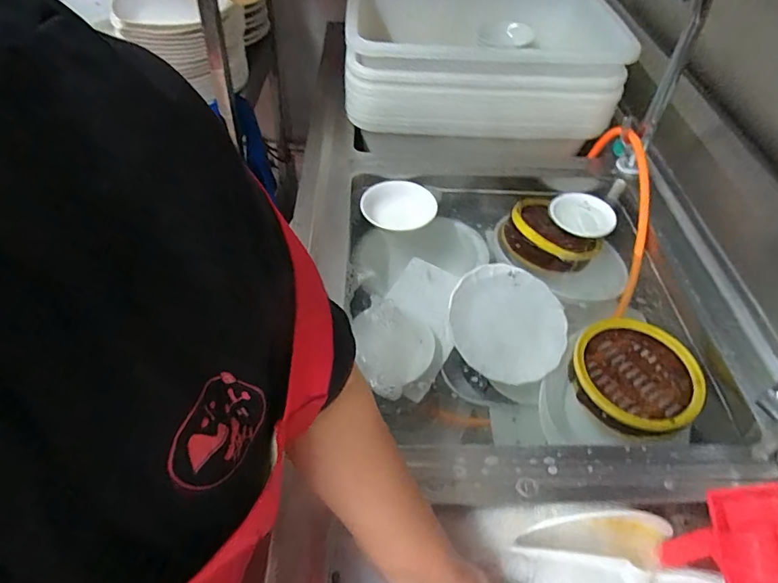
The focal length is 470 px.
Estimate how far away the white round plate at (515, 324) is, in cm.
71.0
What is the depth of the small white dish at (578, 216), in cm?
86.1
